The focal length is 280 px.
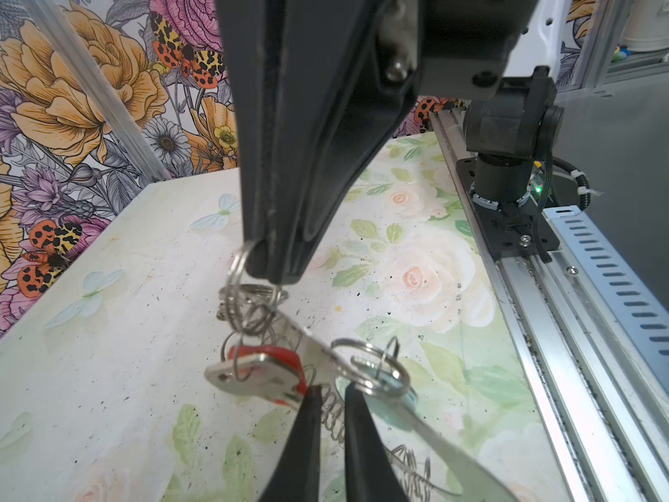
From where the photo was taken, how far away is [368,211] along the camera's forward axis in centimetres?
44.1

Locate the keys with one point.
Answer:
(255, 373)

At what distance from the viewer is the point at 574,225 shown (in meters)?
0.33

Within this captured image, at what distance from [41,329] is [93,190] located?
0.32 metres

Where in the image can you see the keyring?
(394, 384)

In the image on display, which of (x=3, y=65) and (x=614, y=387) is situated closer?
(x=614, y=387)

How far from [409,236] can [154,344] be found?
1.167ft

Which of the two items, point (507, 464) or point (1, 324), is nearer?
point (507, 464)

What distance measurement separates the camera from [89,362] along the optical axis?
0.36 metres

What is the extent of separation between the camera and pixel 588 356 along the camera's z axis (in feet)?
0.80

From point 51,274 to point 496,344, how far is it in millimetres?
753

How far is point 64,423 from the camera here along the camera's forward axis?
31.4 cm

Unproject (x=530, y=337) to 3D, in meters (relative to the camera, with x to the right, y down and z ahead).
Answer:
(0.185, 0.076, 0.269)

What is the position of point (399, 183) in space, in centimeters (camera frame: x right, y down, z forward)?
(10.9, -10.7, 47.2)

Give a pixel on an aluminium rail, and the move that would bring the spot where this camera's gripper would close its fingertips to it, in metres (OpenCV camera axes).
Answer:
(551, 304), offset (0.218, 0.002, 0.188)

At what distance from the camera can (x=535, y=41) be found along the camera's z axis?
0.860 ft

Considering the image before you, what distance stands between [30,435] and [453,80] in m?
0.50

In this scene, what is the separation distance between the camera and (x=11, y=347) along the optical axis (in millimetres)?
422

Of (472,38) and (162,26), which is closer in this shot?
(472,38)

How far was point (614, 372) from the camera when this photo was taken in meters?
0.23
